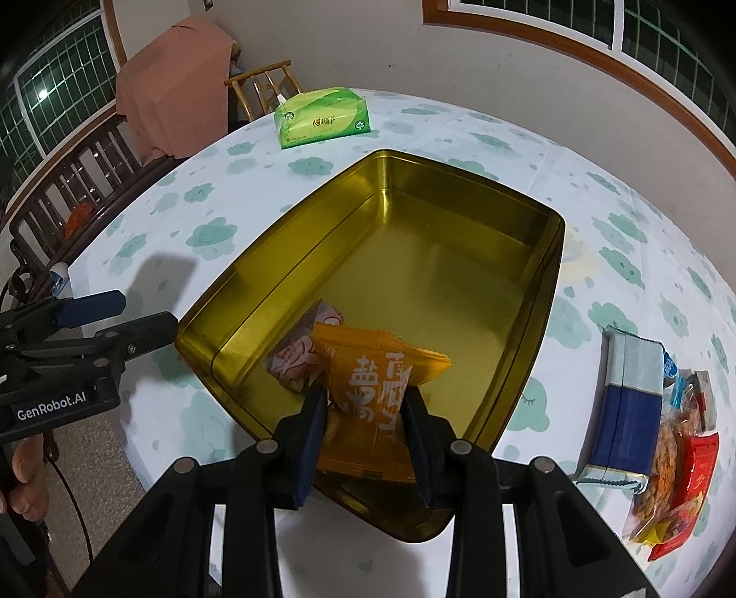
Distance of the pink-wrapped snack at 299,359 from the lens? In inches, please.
5.7in

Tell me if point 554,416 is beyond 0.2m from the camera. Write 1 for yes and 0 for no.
0

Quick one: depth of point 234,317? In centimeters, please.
18.2cm

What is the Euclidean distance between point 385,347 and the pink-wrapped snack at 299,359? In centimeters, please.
5.4cm

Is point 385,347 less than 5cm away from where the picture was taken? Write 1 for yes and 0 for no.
0

